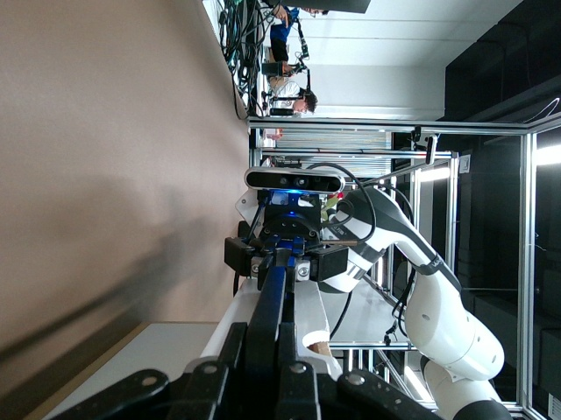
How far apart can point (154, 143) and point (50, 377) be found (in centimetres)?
28.2

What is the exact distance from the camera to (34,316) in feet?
0.764

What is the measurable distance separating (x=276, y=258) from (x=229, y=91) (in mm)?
801

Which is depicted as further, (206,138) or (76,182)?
(206,138)

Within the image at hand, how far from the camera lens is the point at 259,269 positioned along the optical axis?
9.36 inches

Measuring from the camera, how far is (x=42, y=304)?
0.240 m

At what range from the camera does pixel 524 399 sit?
146.1 cm

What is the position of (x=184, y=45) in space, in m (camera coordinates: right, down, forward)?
(-0.160, -0.272, 0.546)

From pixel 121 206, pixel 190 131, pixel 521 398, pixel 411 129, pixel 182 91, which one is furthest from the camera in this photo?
pixel 521 398

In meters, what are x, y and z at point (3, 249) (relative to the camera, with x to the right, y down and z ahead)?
(-0.170, 0.022, 0.205)

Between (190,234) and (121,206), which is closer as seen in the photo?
(121,206)

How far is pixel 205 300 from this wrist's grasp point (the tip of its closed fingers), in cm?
60.1

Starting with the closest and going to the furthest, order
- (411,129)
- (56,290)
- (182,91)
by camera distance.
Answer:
(56,290), (182,91), (411,129)

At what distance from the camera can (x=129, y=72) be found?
36.0 cm

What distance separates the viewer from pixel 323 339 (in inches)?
8.03

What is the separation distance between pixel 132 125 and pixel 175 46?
20.0cm

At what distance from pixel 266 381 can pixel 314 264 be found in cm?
18.6

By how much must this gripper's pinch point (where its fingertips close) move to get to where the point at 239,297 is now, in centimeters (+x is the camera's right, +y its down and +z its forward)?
(-2.0, -0.4, 7.5)

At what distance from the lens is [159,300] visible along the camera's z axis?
18.26 inches

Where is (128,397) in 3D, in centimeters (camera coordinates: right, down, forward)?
(-4.6, 5.5, 10.1)

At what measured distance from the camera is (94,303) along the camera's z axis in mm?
307

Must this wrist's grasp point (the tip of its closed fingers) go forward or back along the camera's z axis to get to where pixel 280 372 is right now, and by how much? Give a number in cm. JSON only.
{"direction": "back", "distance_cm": 4.3}

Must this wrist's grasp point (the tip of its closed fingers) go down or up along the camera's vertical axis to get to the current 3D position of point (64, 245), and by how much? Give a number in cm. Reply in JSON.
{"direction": "up", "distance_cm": 3.8}

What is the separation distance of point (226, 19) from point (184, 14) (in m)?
0.311

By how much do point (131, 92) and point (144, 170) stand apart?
9.0 centimetres

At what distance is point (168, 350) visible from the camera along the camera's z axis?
0.334 meters

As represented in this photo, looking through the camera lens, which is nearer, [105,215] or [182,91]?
[105,215]
